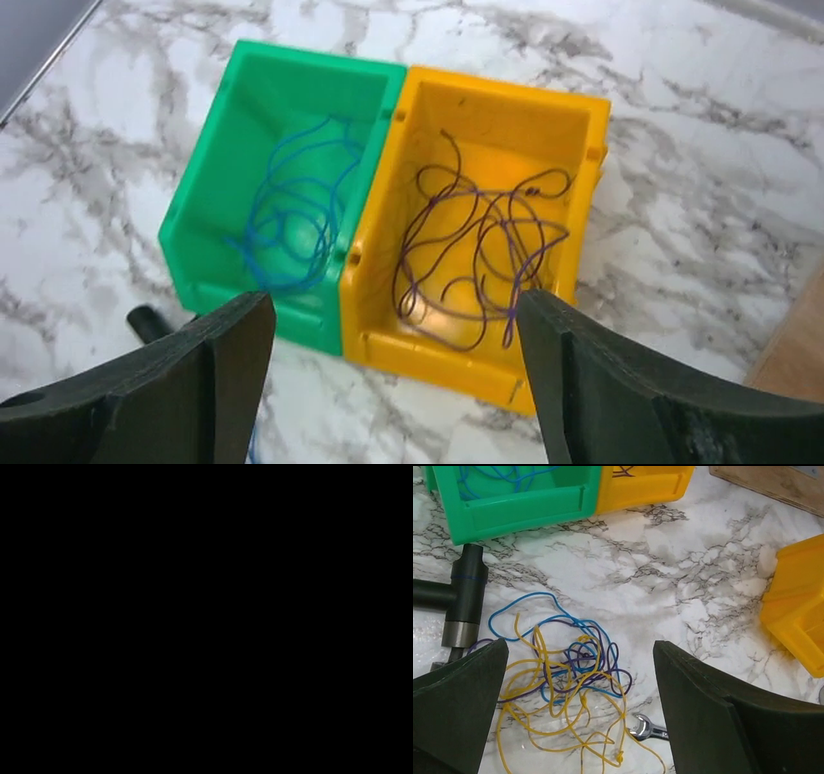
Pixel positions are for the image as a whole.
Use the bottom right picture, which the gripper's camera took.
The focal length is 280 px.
Q: how far from the wrench at (x=645, y=727) are the gripper tips right now
[A] 0.166 m
[B] 0.254 m
A: [A] 0.166 m
